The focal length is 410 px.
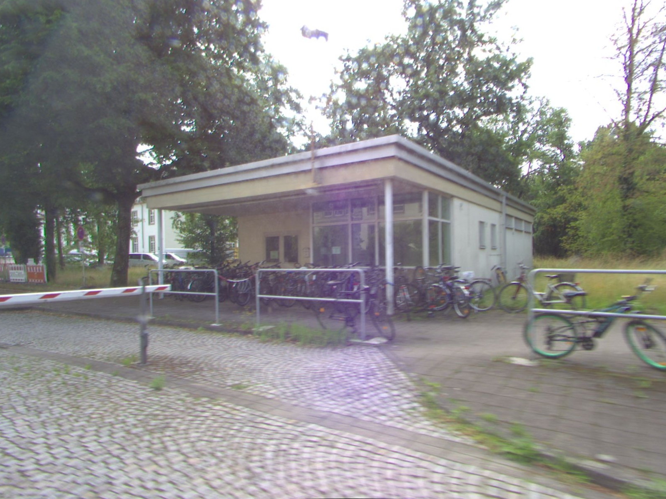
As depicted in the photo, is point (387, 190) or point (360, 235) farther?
point (360, 235)

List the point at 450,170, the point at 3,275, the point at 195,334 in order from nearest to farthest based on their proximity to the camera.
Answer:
the point at 195,334
the point at 450,170
the point at 3,275

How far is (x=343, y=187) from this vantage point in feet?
32.8

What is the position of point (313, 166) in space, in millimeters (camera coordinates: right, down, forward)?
(-469, -1912, 9829)

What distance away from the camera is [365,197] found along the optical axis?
1169 centimetres

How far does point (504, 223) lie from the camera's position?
54.5 ft

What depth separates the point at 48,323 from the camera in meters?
10.9

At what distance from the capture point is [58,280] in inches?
924

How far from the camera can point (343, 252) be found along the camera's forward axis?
1210cm

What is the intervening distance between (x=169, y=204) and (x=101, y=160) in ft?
15.2

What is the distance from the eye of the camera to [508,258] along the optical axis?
58.3ft

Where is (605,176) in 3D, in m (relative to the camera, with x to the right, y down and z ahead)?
(16.53, -4.27, 24.24)

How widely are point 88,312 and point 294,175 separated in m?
6.97

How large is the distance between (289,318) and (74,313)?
7071 mm

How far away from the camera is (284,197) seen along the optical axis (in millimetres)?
11466

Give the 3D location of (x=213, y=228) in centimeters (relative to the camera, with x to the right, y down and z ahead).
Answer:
(-1309, -217, 4550)

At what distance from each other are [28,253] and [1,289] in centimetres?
1273

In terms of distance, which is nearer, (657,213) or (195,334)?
(195,334)

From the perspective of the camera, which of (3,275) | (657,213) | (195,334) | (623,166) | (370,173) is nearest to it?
(195,334)

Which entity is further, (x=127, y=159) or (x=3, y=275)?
(x=3, y=275)

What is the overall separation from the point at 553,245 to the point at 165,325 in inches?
1601

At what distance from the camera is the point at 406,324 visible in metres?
8.08

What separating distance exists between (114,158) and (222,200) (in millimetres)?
5758
